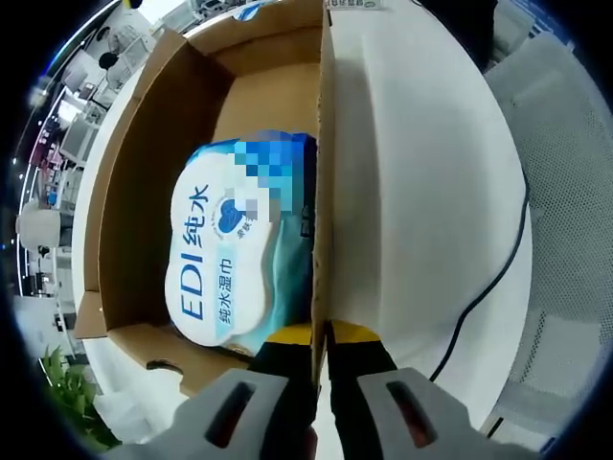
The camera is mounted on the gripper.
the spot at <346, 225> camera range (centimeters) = 14.2
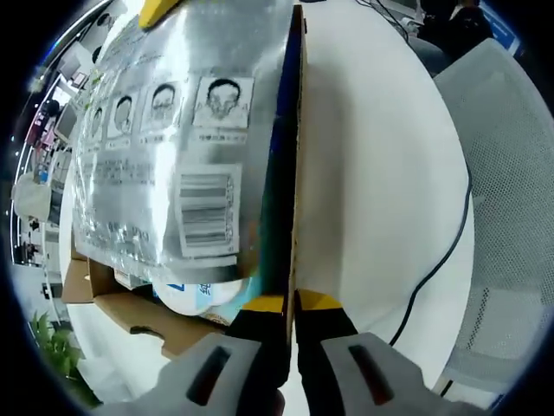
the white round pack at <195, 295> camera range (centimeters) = 8.7
